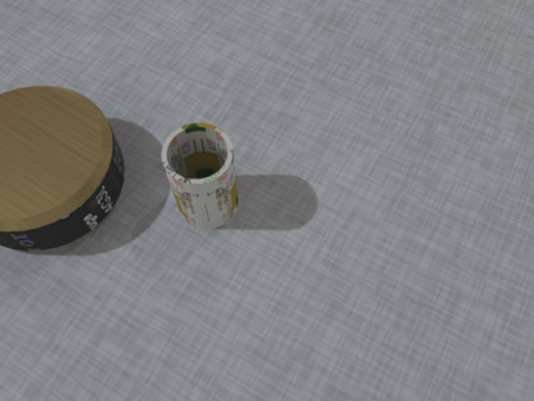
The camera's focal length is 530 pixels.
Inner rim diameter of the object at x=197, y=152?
0.028 meters.

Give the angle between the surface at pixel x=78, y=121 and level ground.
0°.

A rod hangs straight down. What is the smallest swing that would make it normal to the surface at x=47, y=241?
90°.

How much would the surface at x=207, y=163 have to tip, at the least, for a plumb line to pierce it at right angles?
90°.

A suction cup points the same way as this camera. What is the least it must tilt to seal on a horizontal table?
26°.

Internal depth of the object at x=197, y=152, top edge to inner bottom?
0.047 meters.

